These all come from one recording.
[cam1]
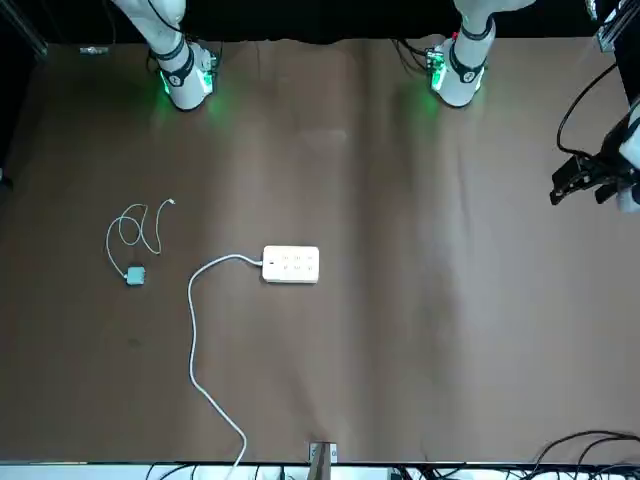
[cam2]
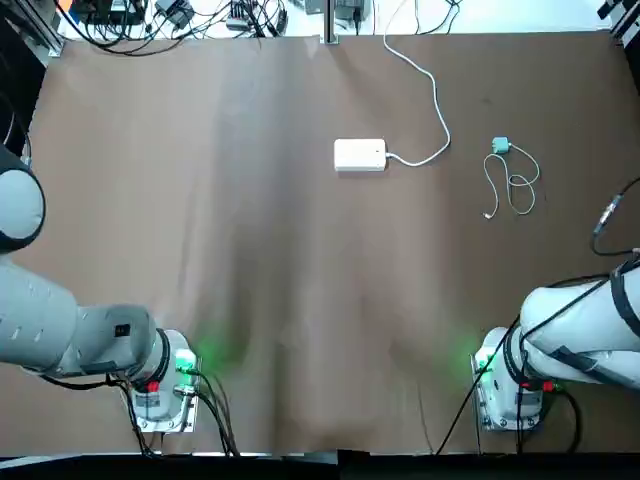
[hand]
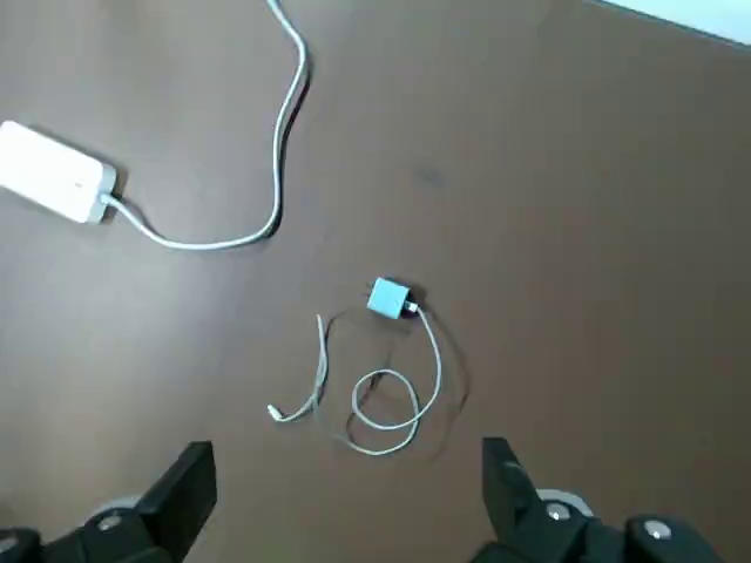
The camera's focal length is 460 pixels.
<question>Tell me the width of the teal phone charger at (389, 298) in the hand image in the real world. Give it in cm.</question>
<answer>Around 4.4cm across.</answer>
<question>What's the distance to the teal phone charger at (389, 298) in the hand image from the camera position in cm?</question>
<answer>That's 56.9cm.</answer>
